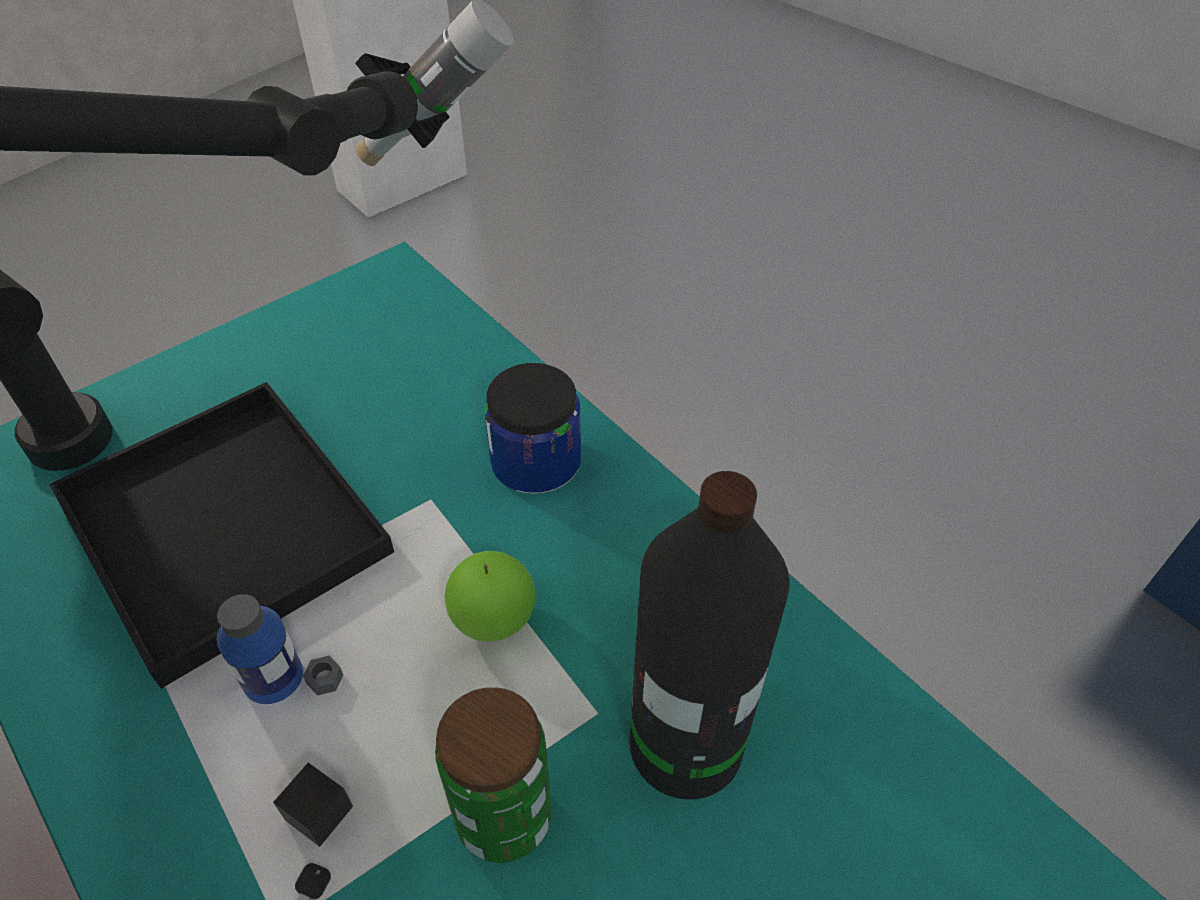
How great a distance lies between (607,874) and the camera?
0.67 meters

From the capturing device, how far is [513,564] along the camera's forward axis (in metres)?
0.77

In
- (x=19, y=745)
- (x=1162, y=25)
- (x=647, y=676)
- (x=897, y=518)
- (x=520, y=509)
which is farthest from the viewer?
(x=1162, y=25)

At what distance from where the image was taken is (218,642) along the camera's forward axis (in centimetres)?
71.3

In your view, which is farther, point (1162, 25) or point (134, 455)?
point (1162, 25)

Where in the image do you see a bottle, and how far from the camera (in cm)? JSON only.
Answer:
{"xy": [449, 69], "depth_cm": 103.6}

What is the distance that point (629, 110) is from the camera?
3.13 meters

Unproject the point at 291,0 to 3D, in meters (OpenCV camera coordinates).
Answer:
(-1.052, -1.532, 3.243)

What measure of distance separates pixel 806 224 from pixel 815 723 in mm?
2191

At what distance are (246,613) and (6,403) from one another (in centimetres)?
193.0

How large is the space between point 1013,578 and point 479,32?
4.948 ft

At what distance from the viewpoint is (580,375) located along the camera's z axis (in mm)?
2310

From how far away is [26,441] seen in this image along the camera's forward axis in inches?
35.21

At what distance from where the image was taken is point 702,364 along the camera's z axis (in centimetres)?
233.7

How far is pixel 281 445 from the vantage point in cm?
93.5

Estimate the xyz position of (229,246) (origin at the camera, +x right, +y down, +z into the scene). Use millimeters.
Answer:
(-1028, -565, 2641)

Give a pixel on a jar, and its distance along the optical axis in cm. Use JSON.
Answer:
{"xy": [495, 773], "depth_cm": 57.8}

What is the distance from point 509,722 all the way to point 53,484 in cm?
54.0

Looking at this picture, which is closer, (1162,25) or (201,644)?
(201,644)
